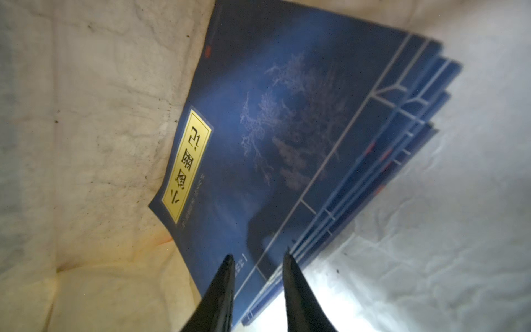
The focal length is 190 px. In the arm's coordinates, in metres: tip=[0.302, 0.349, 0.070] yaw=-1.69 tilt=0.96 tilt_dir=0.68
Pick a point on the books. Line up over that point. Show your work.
Books: pixel (259, 129)
Going straight down, the gripper lands at: (271, 264)
Error right in the image ≈ -0.001 m
Error up in the image ≈ 0.068 m
Image right, in the arm's axes = (cos(yaw), sin(yaw)) = (cos(-1.69), sin(-1.69)) = (-0.119, -0.993)
Image up, in the arm's axes = (-sin(yaw), cos(yaw)) = (0.993, -0.119)
Move = error right × image right + error up × image up = -0.001 × (-0.119, -0.993) + 0.068 × (0.993, -0.119) = (0.068, -0.007) m
Goal = tip + move = (0.302, 0.349) + (0.068, -0.007) = (0.370, 0.342) m
Length of the move = √(0.068² + (-0.007)²) = 0.068 m
Lined up to begin with (within 0.02 m)? 0.068 ≥ 0.02, so no
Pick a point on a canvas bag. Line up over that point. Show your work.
Canvas bag: pixel (86, 143)
Going straight down, the gripper lands at: (271, 264)
Error right in the image ≈ -0.105 m
Error up in the image ≈ 0.066 m
Image right, in the arm's axes = (cos(yaw), sin(yaw)) = (cos(-1.69), sin(-1.69)) = (-0.119, -0.993)
Image up, in the arm's axes = (-sin(yaw), cos(yaw)) = (0.993, -0.119)
Move = error right × image right + error up × image up = -0.105 × (-0.119, -0.993) + 0.066 × (0.993, -0.119) = (0.078, 0.096) m
Goal = tip + move = (0.302, 0.349) + (0.078, 0.096) = (0.380, 0.445) m
Length of the move = √(0.078² + 0.096²) = 0.124 m
Lined up to begin with (within 0.02 m)? 0.124 ≥ 0.02, so no
